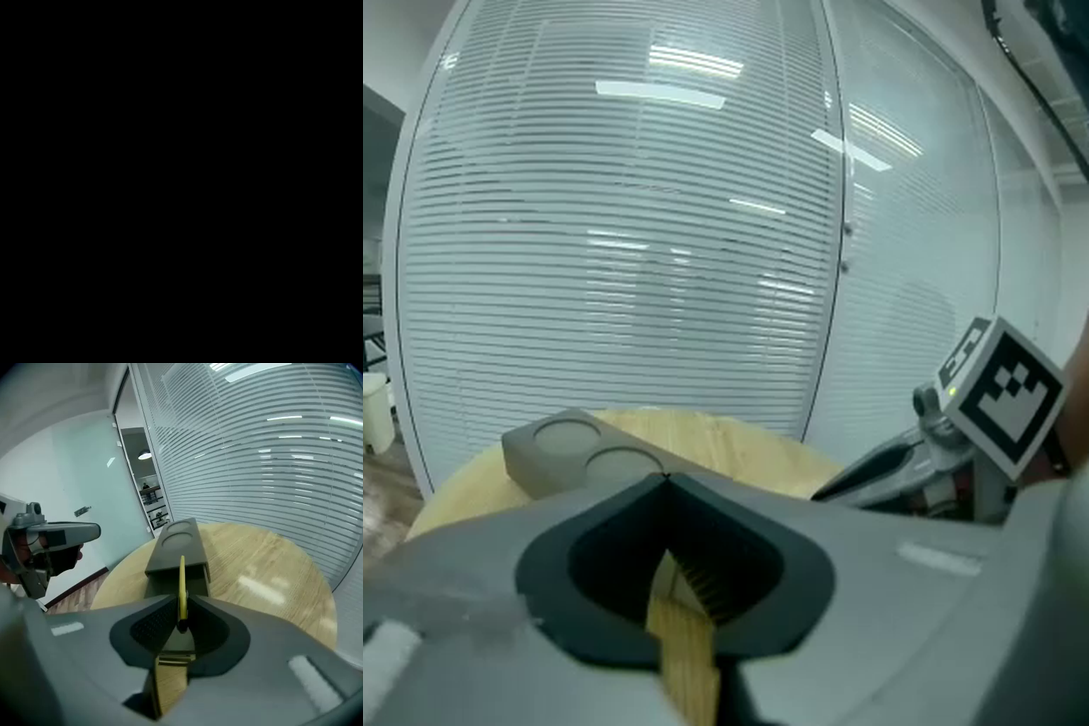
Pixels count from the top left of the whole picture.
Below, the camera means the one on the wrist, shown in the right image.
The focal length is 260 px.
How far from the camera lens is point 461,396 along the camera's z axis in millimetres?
420

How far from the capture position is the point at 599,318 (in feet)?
1.658

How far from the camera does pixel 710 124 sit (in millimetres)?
470

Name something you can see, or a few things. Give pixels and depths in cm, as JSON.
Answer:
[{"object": "box", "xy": [574, 450], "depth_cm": 25.5}]

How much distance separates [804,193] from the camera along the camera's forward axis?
60.3 cm

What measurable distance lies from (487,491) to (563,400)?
32.2 centimetres

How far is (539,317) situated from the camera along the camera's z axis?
1.484 ft

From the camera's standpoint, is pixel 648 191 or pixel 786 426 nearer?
pixel 648 191

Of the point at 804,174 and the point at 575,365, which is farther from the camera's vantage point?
the point at 804,174

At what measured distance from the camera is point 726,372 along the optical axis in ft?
2.157

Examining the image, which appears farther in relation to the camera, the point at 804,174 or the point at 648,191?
the point at 804,174

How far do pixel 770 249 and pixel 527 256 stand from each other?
553 mm

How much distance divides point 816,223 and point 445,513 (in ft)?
2.938

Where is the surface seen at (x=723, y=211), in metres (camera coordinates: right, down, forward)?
(0.007, -0.339, 0.541)

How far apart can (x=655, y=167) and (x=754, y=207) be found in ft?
0.801

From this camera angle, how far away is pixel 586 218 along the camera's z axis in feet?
1.428

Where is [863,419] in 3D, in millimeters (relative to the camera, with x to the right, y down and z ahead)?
(489, 200, 921)

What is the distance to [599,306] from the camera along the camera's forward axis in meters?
0.498
